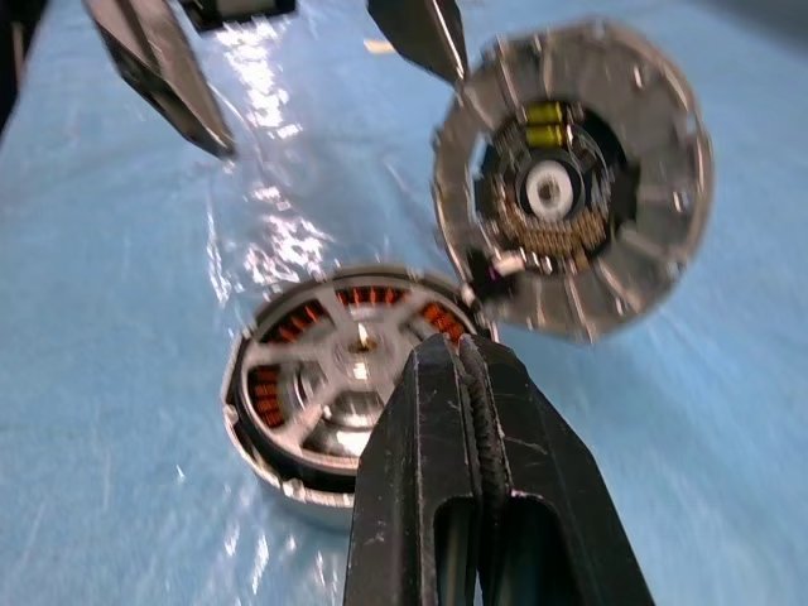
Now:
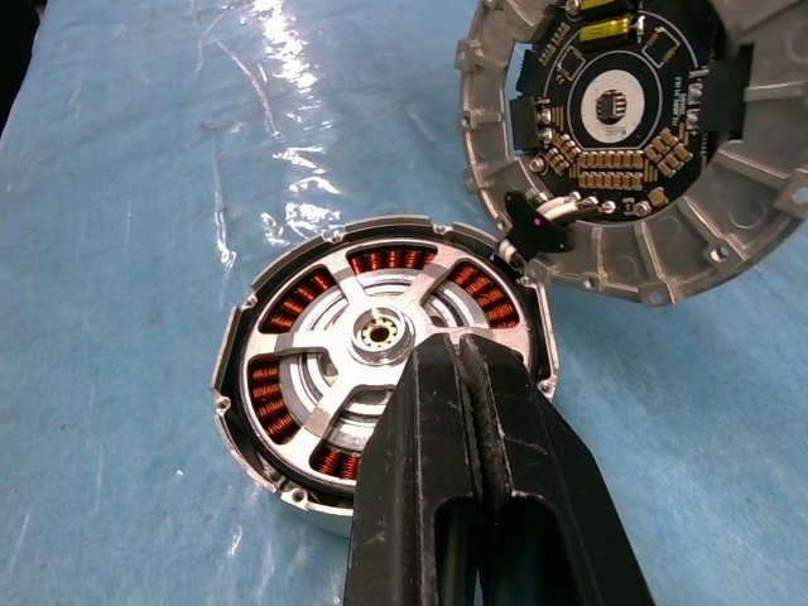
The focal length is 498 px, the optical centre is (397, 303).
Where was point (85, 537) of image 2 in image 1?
[95, 532]
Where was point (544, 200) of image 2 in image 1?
[499, 258]
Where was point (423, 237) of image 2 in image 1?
[399, 281]
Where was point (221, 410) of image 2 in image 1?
[227, 416]
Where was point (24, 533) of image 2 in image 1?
[37, 529]
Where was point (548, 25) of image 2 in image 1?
[503, 129]
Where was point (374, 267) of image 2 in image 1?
[357, 300]
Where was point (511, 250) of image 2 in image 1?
[472, 296]
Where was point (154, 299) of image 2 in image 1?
[154, 322]
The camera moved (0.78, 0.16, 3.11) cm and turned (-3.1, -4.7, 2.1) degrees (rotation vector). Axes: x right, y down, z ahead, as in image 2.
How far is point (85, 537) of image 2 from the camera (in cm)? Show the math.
In image 1: (95, 532)
Lens distortion: small
Without the rotation = (95, 532) rotated by (3.1, 4.7, -2.1) degrees = (162, 501)
Disparity in x = 162 - 85 = 77 px
Pixels from centre = 162 - 397 = -235 px
Depth = (focal length · move right - pixels from centre · move ahead) / disparity = (498 · 0.78 - (-235) · 3.11) / 77 = (388.44 - (-730.85)) / 77 = 1119.29 / 77 = 14.5 cm
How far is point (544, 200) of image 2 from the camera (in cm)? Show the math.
In image 1: (499, 258)
Lens distortion: small
Without the rotation = (499, 258) rotated by (3.1, 4.7, -2.1) degrees = (541, 225)
Disparity in y = 225 - 200 = 25 px
Pixels from centre = 225 - 303 = -78 px
Depth = (focal length · move down - pixels from centre · move ahead) / disparity = (498 · 0.16 - (-78) · 3.11) / 25 = (79.68 - (-242.58)) / 25 = 322.26 / 25 = 12.9 cm
